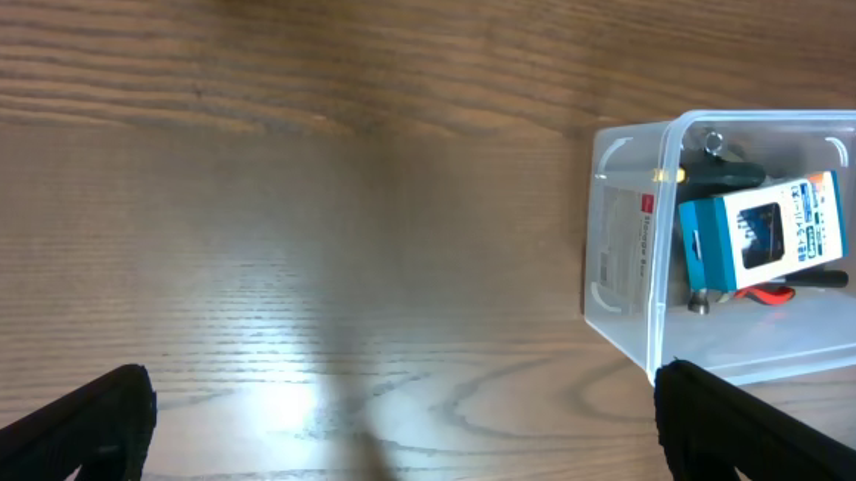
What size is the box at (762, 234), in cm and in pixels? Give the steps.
True size ≈ 14.0 cm
Edge pixels: (685, 251), (841, 217)
Apparent size = sqrt((841 - 685)^2 + (251 - 217)^2) = 160 px
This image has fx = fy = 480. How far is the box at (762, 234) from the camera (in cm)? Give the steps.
Distance = focal length * true size / apparent size = 480 * 14.0 / 160 = 42.0 cm
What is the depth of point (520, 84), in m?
0.356
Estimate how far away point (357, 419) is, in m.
0.364
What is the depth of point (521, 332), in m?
0.390
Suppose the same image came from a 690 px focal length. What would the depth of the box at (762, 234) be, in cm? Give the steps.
Distance = focal length * true size / apparent size = 690 * 14.0 / 160 = 60.4 cm
